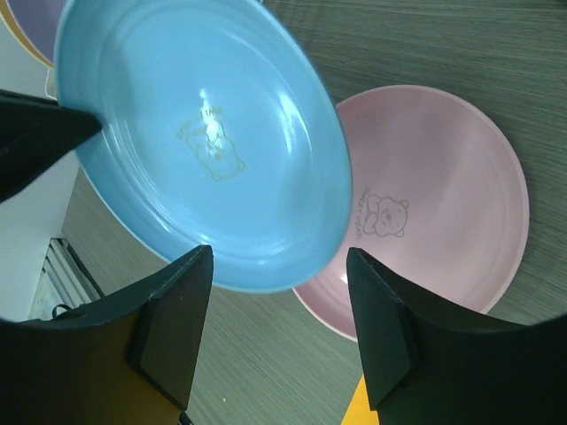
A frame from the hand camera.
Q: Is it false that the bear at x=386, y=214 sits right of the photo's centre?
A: No.
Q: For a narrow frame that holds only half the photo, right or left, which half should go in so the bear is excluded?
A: Left.
